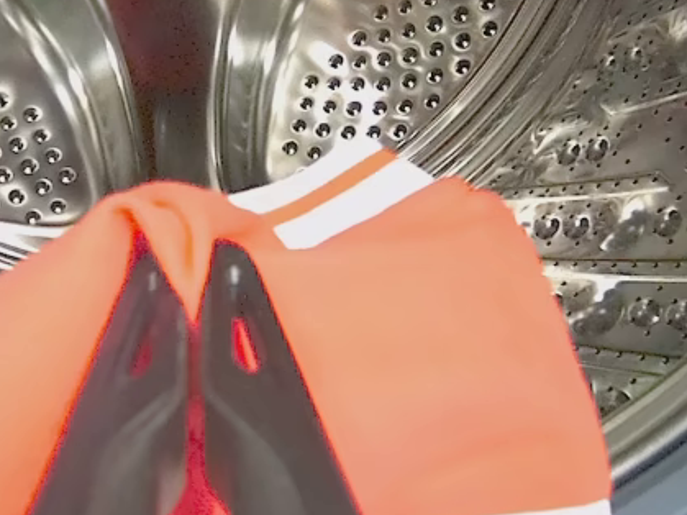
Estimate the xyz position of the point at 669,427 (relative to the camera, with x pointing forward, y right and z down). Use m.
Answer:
(0.242, 0.086, 0.044)

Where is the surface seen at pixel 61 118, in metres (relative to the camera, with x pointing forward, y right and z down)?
(0.414, -0.151, -0.072)

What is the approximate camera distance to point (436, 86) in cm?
48.2

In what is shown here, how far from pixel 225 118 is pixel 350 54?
0.082 m

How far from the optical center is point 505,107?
1.603 feet

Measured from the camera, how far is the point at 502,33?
472 millimetres

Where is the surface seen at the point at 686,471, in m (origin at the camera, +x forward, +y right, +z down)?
(0.234, 0.086, 0.054)

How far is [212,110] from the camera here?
0.418 meters

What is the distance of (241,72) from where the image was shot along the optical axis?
0.417m

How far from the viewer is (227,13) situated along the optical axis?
15.47 inches

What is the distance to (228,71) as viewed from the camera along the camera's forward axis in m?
0.411

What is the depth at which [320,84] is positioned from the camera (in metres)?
0.454

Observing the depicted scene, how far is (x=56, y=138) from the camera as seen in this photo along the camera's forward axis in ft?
1.380
